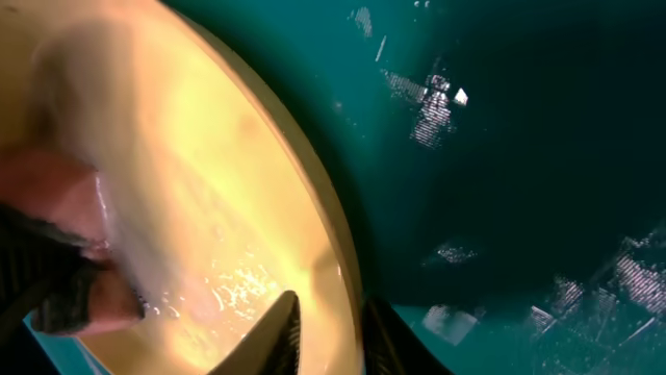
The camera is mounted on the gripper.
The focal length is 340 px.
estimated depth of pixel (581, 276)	76 mm
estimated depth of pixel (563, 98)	66 mm
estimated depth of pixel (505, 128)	73 mm
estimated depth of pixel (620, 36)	60 mm
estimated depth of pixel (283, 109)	92 mm
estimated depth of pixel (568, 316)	81 mm
